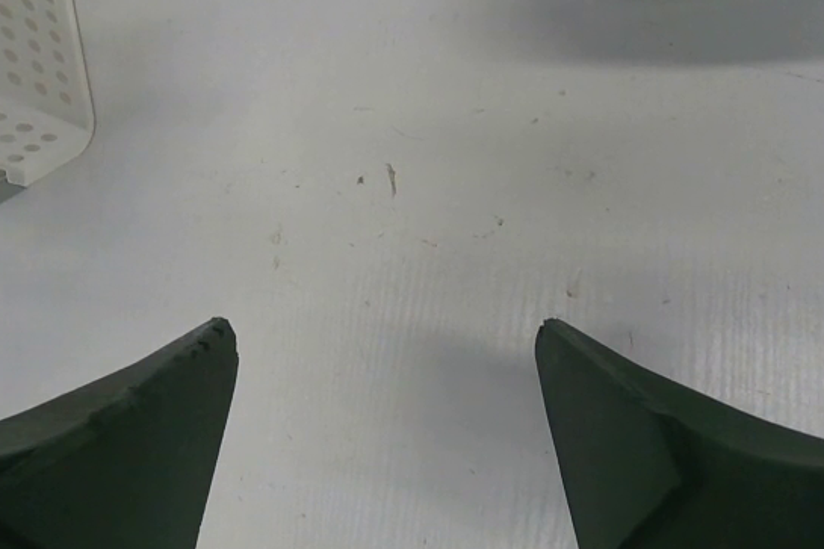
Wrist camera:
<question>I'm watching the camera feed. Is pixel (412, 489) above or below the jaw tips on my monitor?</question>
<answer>below</answer>
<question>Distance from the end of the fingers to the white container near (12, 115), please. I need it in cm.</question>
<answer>28.3</answer>
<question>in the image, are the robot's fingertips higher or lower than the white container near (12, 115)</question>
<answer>lower</answer>
